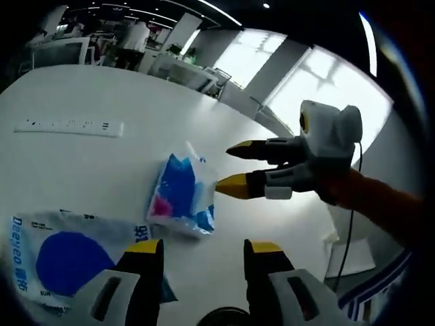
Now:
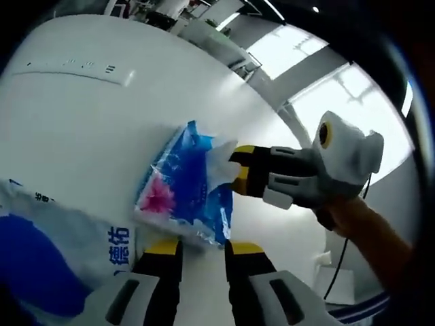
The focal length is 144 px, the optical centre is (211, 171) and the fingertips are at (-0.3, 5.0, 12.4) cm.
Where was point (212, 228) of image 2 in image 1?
[201, 221]
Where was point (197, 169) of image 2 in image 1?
[186, 182]
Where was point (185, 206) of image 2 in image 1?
[181, 207]
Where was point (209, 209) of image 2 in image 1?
[200, 208]
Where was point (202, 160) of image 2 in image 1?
[189, 176]
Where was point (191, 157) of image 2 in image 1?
[180, 177]
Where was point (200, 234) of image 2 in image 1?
[194, 227]
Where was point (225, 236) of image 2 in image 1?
[210, 224]
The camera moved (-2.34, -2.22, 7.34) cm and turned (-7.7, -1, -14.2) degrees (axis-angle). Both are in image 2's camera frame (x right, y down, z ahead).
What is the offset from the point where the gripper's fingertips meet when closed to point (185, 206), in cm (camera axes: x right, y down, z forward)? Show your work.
Match in image 1: (181, 207)
Lens distortion: small
With the camera's turn undone = (181, 207) rotated by (7.7, 1, 14.2) degrees = (179, 179)
Shift in y = 179 - 206 = -27 px
Pixels from centre = 179 - 171 = 8 px
Depth = (focal length * move down - pixels from centre * move ahead) / shift = (144 * (-2.22) - 8 * 7.34) / (-27) = (-319.68 - 58.72) / (-27) = -378.4 / (-27) = 14.0 cm
Right of the camera = (x - centre x) * depth / focal length = (185 - 211) * 14.0 / 144 = -2.5 cm
Down from the camera = (y - centre y) * depth / focal length = (206 - 171) * 14.0 / 144 = 3.4 cm
Offset = (right, down, depth) - fingertips = (-2.5, 3.4, 14.0) - (-0.3, 5.0, 12.4) = (-2.2, -1.6, 1.6) cm
Is that point where the fingertips would close? no
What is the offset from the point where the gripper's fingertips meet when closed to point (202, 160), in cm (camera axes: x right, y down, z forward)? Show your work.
Match in image 1: (189, 176)
Lens distortion: small
With the camera's turn undone = (189, 176) rotated by (7.7, 1, 14.2) degrees = (193, 152)
Shift in x = 193 - 202 = -9 px, too small to triangulate
Estimated depth: about 16.3 cm
Right of the camera = (x - centre x) * depth / focal length = (202 - 211) * 16.3 / 144 = -1.0 cm
Down from the camera = (y - centre y) * depth / focal length = (160 - 171) * 16.3 / 144 = -1.2 cm
Offset = (right, down, depth) - fingertips = (-1.0, -1.2, 16.3) - (-0.3, 5.0, 12.4) = (-0.7, -6.2, 3.9) cm
Is that point where the fingertips would close? no
